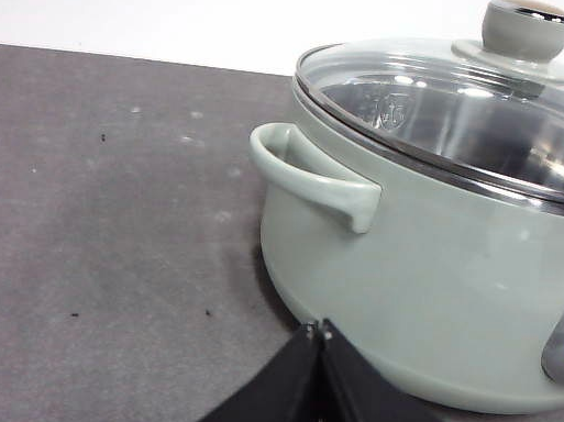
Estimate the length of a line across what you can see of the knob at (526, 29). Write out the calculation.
Actual size ≈ 3.1 cm
Endpoints: (519, 58), (534, 1)
Size in pixels = √((534 − 519)² + (58 − 1)²) = 59 px
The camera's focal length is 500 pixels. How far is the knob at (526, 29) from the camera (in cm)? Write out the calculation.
Distance from the camera = focal length × actual size ÷ size in pixels = 500 × 3.1 ÷ 59 = 26.3 cm
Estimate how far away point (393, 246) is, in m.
0.23
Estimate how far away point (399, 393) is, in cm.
9.1
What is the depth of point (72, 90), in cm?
56.8
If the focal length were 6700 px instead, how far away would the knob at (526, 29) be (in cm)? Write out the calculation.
Distance from the camera = focal length × actual size ÷ size in pixels = 6700 × 3.1 ÷ 59 = 352.0 cm
